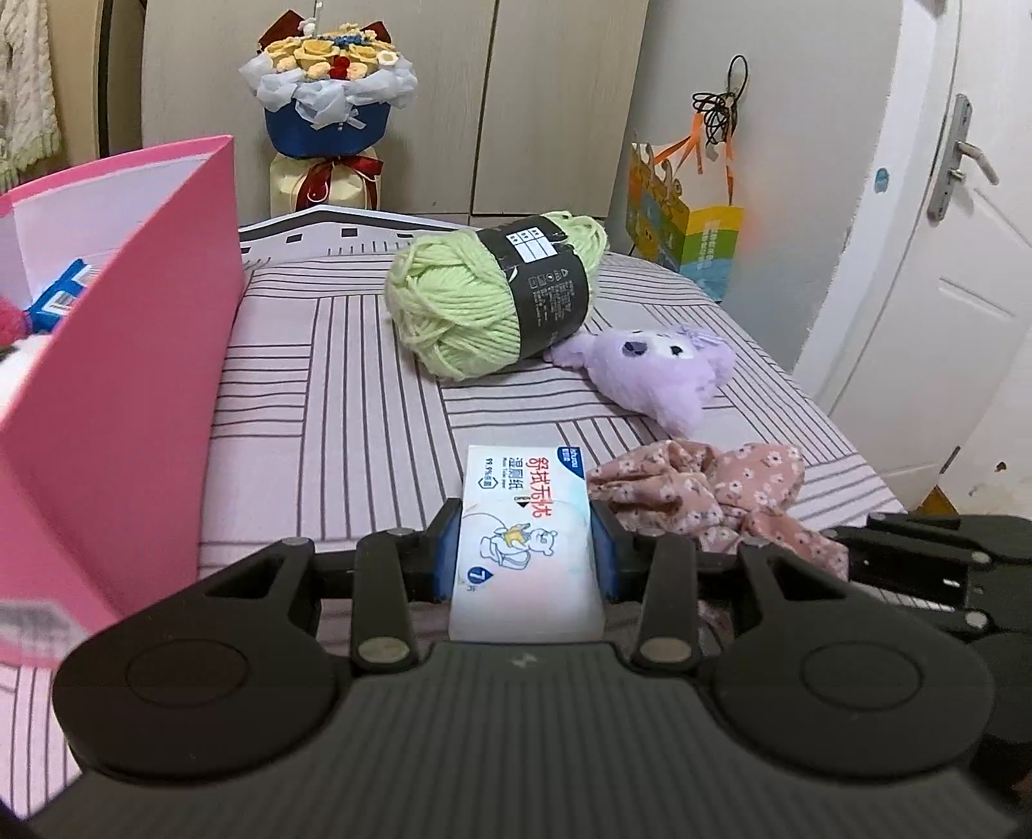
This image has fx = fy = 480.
Along the image's vertical axis, the purple plush toy is displaced from the colourful paper bag at column 687, row 226 in this direction: down.
In this photo, the way the colourful paper bag at column 687, row 226 must go, left or right, to reach the flower bouquet is left.
The position of the purple plush toy at column 658, row 368, relative to the green yarn ball at column 491, row 297 in the camera's left/right, up/down and forward/back directions, is 0.084 m right, 0.034 m down and 0.008 m forward.
